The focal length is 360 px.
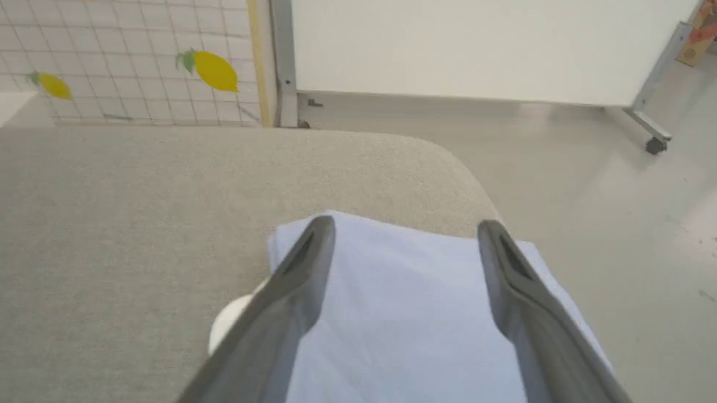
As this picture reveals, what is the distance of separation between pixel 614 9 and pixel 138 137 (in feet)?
4.01

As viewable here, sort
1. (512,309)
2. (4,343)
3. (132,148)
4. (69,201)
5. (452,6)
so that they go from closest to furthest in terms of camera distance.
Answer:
(512,309), (4,343), (69,201), (132,148), (452,6)

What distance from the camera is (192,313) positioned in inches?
9.03

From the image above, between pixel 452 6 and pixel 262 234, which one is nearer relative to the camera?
pixel 262 234

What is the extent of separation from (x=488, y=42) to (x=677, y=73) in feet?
4.90

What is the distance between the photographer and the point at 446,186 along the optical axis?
14.43 inches

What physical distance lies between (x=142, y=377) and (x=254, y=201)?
0.15 meters

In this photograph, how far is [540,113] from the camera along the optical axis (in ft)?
4.17

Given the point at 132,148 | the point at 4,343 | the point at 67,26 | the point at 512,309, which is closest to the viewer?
the point at 512,309

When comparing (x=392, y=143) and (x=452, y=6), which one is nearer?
(x=392, y=143)

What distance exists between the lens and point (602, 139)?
1.16 meters

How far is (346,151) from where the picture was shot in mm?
384

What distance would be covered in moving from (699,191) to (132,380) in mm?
1364

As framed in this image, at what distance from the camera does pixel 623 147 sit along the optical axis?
3.696ft

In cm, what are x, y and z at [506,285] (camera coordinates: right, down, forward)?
(3.4, 2.0, 8.1)

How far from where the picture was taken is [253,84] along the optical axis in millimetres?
842

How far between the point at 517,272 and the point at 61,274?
0.28m

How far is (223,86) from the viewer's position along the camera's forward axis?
83.8 centimetres

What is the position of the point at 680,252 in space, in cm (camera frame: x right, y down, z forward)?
(76.8, 12.3, 78.1)

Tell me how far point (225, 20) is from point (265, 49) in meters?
0.10

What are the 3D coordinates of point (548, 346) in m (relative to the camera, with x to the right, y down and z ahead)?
(0.036, 0.028, 0.065)

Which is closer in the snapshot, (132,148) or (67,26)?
(132,148)

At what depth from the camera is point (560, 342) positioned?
0.07 m
